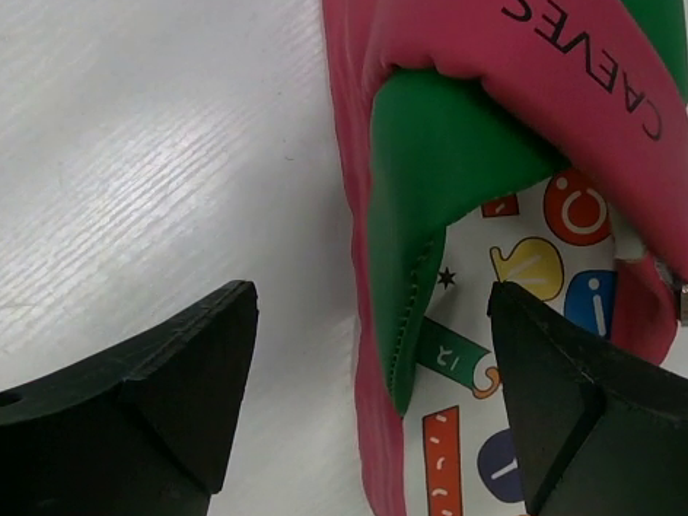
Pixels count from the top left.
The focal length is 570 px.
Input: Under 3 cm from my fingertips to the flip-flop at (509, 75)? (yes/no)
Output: no
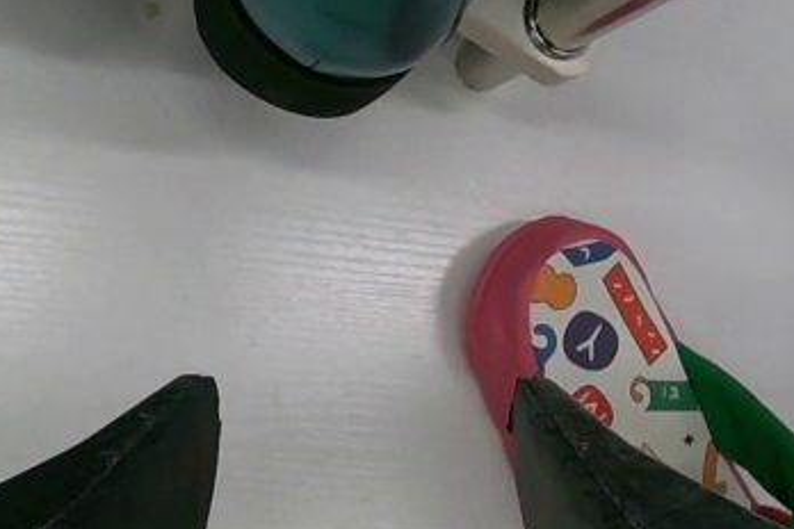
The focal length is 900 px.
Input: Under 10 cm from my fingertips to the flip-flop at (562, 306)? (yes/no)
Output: no
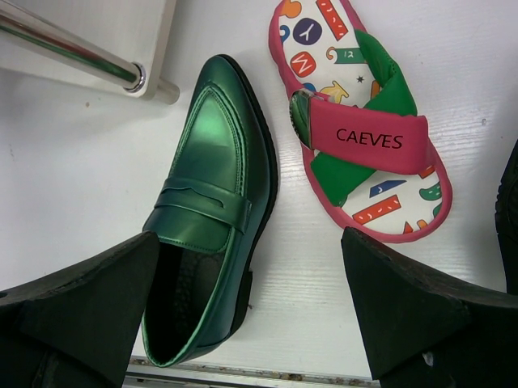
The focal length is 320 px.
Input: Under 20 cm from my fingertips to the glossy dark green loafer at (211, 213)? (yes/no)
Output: yes
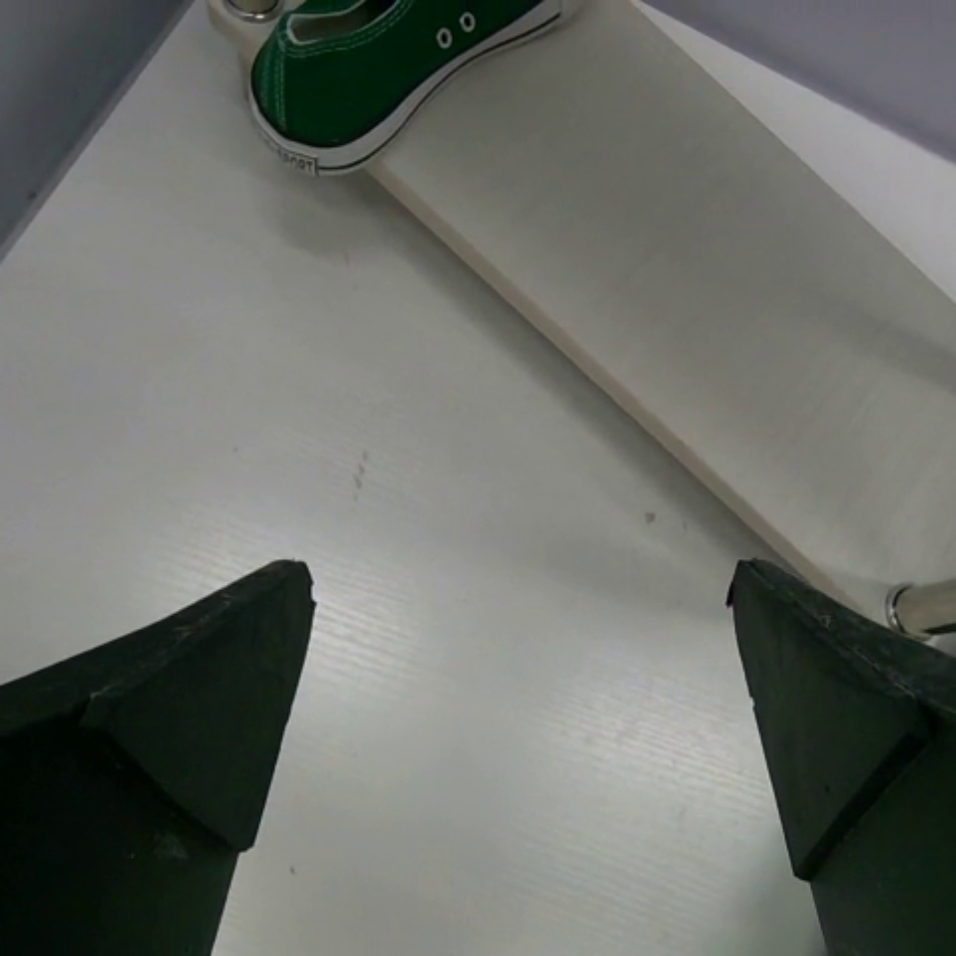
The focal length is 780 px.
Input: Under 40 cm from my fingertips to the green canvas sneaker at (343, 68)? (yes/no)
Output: yes
